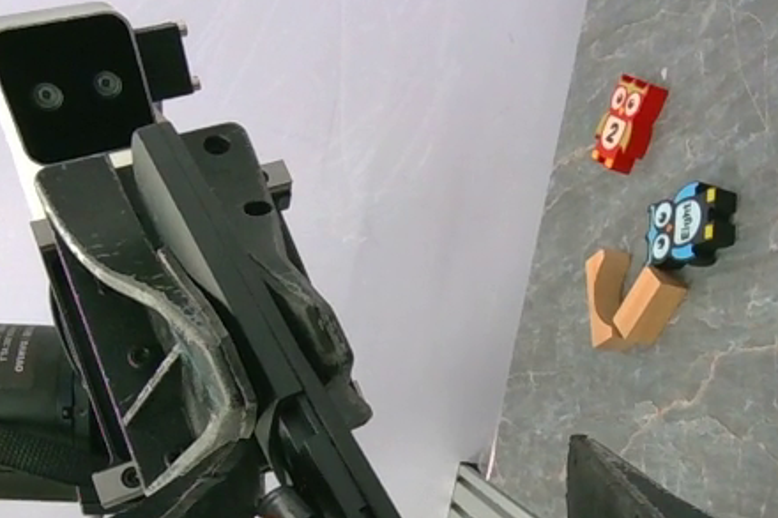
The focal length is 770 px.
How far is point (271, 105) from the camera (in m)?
0.68
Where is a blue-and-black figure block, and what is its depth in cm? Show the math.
Position in the image: (690, 220)
Edges: (692, 182), (692, 264)
Apparent size = 264 - 182 = 82 px
Real size: about 5.6 cm
Depth = focal length * real size / apparent size = 770 * 5.6 / 82 = 52.6 cm
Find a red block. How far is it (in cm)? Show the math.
Position in the image: (623, 137)
Edges: (611, 168), (643, 82)
Apparent size = sqrt((643 - 611)^2 + (168 - 82)^2) = 92 px
Real size: about 6.7 cm
Depth = focal length * real size / apparent size = 770 * 6.7 / 92 = 56.1 cm
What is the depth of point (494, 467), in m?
0.75
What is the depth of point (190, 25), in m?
0.65
